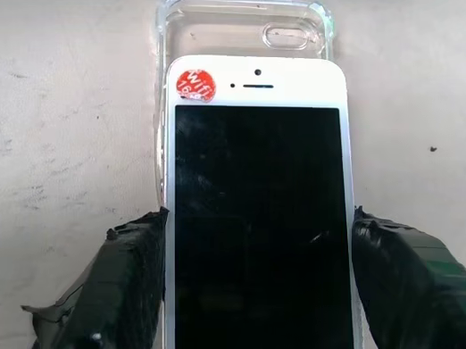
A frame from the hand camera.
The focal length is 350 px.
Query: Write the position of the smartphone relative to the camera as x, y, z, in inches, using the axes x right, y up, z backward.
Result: (0.4, -1.3, -3.7)
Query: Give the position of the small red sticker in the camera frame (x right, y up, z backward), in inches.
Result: (-0.3, 1.4, -4.2)
